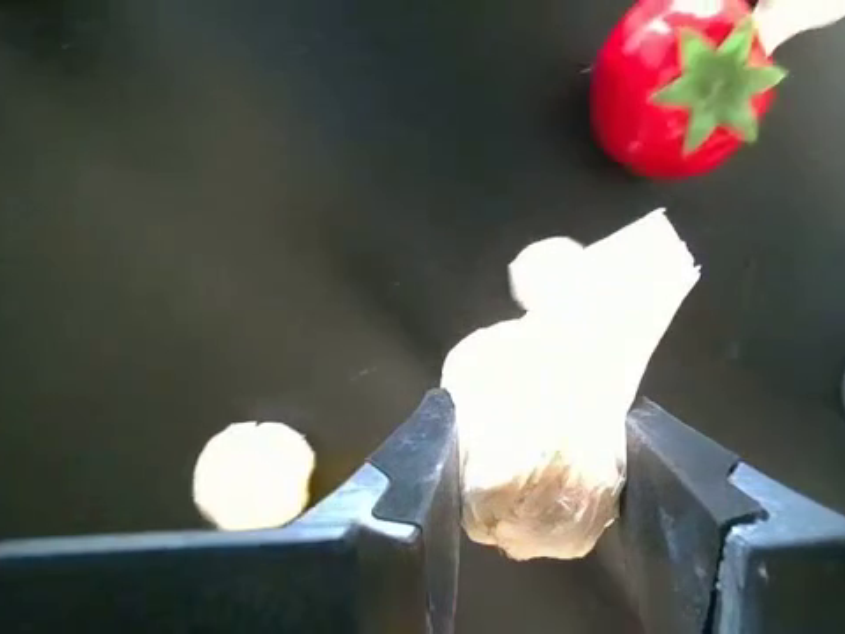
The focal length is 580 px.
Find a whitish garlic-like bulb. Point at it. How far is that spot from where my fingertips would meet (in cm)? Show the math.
Where the fingertips would meet: pixel (550, 417), depth: about 10.9 cm
Whitish garlic-like bulb: pixel (256, 465), depth: about 22.8 cm
Forward = object depth - fingertip depth = 22.8 - 10.9 = 11.9 cm
Right of the fingertips: about -10.6 cm
Down from the fingertips: about 4.0 cm
Distance = sqrt(forward^2 + right^2 + down^2) = sqrt(11.9^2 + (-10.6)^2 + 4.0^2) = 16.4 cm
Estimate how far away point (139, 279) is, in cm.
23.5
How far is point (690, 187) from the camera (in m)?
0.273
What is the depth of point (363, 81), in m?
0.240
